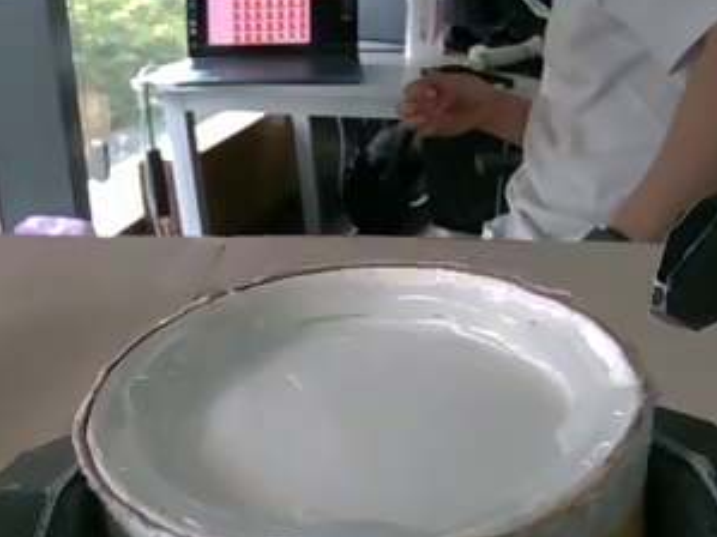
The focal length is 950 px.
Can you tell me which is farther away, pixel x=557, y=502 or the person at pixel x=624, y=32? Answer in a sentence.
=> Between pixel x=557, y=502 and the person at pixel x=624, y=32, the object deeper in the scene is the person at pixel x=624, y=32.
Can you tell me which is farther away, pixel x=272, y=346 or pixel x=171, y=140? Answer in a sentence.
=> Between pixel x=272, y=346 and pixel x=171, y=140, the object deeper in the scene is pixel x=171, y=140.
Can you tell me which is farther away, pixel x=264, y=497 or pixel x=504, y=300? Answer in a sentence.
=> Between pixel x=264, y=497 and pixel x=504, y=300, the object deeper in the scene is pixel x=504, y=300.
Give the 3D distance separating pixel x=351, y=432 and the person at pixel x=624, y=32. Answer in a sentence.
=> The distance of pixel x=351, y=432 from the person at pixel x=624, y=32 is about 1049 mm.
